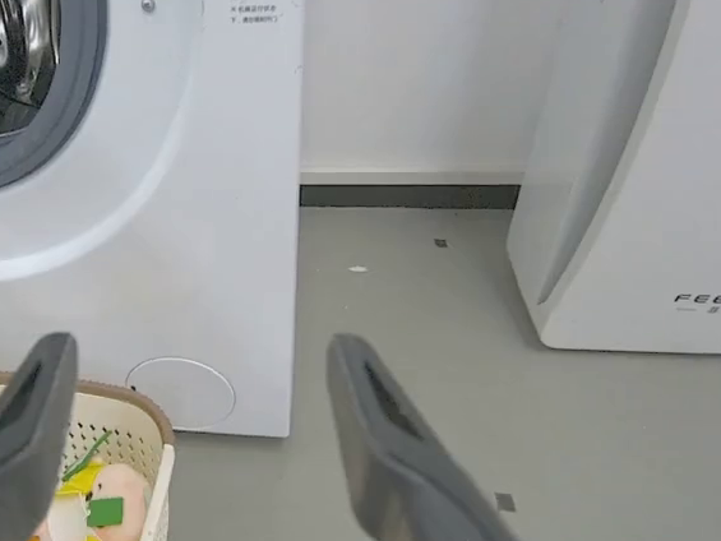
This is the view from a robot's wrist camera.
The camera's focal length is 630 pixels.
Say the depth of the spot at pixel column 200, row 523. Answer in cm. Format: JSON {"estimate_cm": 59.4}
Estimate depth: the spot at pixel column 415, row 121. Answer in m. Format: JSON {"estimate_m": 0.996}
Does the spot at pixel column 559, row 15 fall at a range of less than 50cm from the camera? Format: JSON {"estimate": false}
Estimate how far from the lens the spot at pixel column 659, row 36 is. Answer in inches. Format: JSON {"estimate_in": 25.0}
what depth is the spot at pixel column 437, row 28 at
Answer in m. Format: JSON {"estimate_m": 0.916}
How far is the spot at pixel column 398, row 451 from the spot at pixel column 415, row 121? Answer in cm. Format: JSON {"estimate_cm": 93.8}
